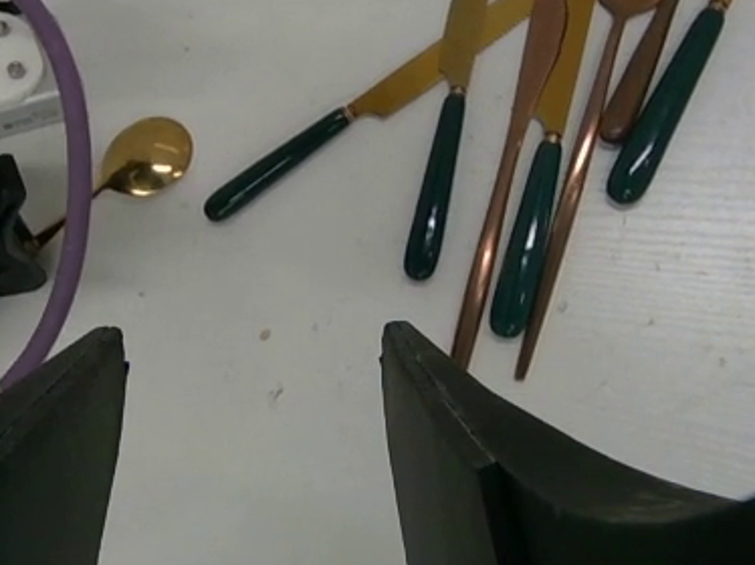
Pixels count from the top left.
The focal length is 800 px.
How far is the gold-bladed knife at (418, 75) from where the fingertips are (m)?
I estimate 0.237 m.
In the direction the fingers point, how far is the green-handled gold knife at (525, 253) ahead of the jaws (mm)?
Looks like 118 mm.
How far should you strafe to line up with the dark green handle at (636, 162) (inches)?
Close to 5.7 in right.
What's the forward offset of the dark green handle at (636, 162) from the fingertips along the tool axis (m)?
About 0.139 m along the axis.
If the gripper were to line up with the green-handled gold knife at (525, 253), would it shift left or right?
I'm going with right.
